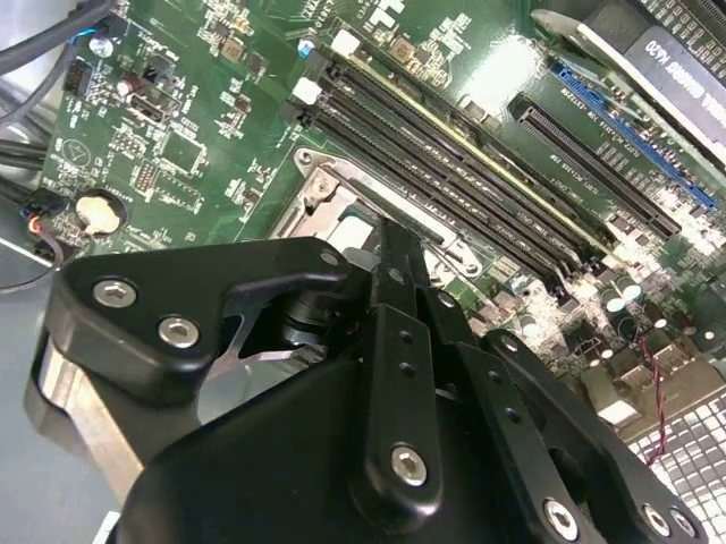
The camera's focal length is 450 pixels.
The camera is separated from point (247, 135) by 19cm.
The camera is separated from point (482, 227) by 20cm.
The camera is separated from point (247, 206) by 21cm.
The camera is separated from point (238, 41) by 17cm.
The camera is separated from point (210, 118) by 19cm.
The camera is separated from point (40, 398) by 8cm.
